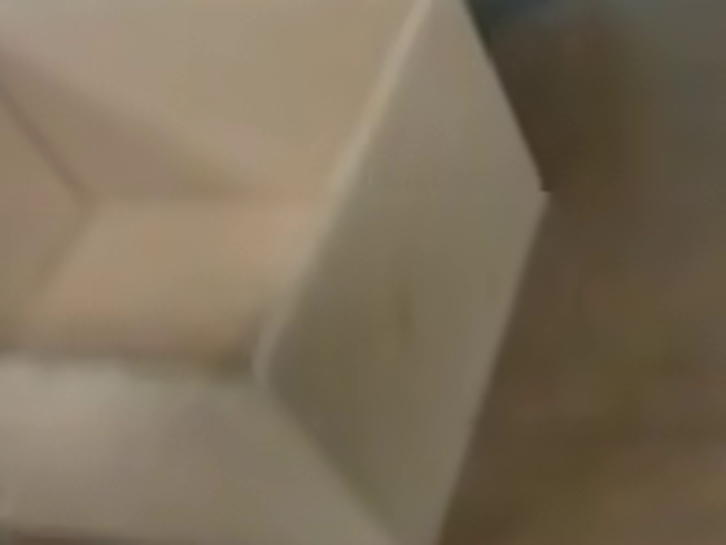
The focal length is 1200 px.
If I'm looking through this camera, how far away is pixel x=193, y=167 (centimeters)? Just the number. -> 44.8
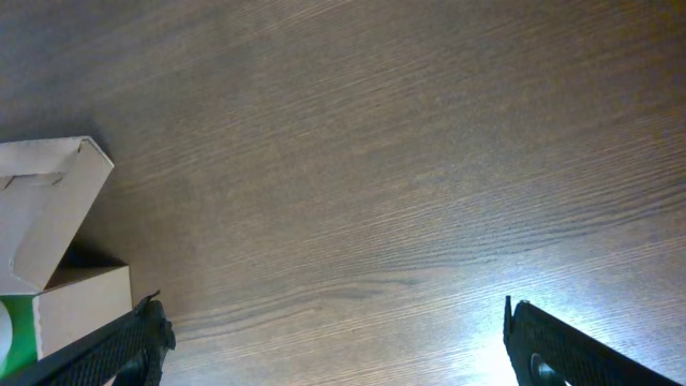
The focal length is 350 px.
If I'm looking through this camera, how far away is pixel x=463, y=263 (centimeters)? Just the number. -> 32.6
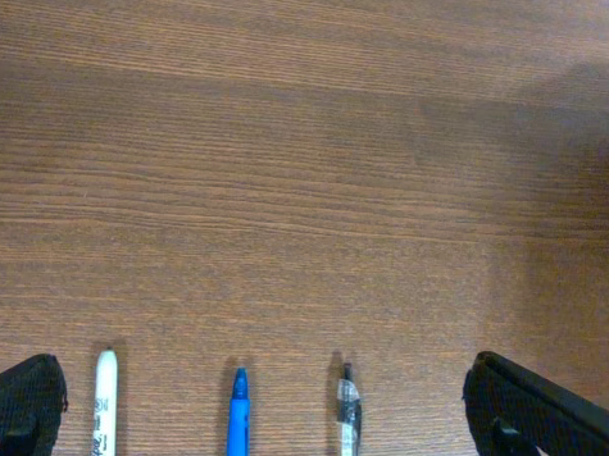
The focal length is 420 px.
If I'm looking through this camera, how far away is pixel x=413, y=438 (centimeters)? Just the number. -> 25.3
